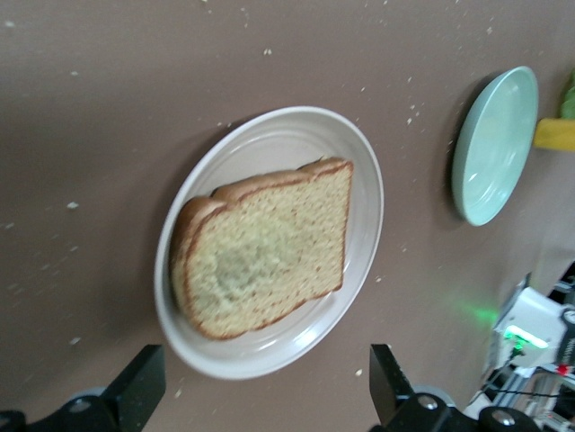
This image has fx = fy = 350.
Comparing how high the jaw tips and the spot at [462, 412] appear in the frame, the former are higher.
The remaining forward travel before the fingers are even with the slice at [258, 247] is 3.0 inches.
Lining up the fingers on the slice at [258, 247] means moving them 0.5 inches left and 1.4 inches up.
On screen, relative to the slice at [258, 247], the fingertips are lower.
